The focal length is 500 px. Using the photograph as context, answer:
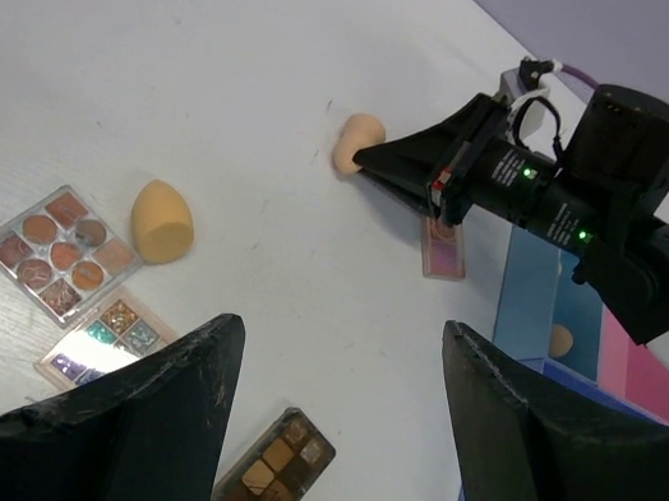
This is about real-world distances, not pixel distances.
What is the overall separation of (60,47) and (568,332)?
20.04 inches

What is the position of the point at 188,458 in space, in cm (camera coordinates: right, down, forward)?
(-3.1, 4.5, 10.7)

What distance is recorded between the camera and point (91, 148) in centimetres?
36.2

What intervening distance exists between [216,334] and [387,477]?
332 mm

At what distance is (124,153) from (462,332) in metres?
0.320

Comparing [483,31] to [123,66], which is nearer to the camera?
[123,66]

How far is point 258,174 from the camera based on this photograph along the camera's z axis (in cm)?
41.9

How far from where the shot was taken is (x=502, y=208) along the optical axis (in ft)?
1.270

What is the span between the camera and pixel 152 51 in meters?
0.402

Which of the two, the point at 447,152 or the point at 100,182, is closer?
the point at 100,182

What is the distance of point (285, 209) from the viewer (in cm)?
42.3

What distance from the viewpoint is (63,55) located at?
1.212 feet

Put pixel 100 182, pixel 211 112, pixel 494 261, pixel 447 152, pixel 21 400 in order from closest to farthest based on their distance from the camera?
pixel 21 400
pixel 100 182
pixel 447 152
pixel 211 112
pixel 494 261

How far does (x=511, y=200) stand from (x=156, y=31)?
0.308m

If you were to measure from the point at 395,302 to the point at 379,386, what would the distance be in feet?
0.252

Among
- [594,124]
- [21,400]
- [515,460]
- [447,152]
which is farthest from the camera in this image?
[447,152]

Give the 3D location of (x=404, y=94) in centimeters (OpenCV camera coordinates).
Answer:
(7.2, -16.0, 52.0)

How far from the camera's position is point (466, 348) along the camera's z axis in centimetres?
11.6

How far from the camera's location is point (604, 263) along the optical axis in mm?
333

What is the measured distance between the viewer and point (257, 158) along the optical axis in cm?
42.2

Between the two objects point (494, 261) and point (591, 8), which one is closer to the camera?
point (494, 261)

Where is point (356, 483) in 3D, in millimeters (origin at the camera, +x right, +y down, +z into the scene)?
(18, 187, 392)

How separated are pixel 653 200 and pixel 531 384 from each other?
310mm
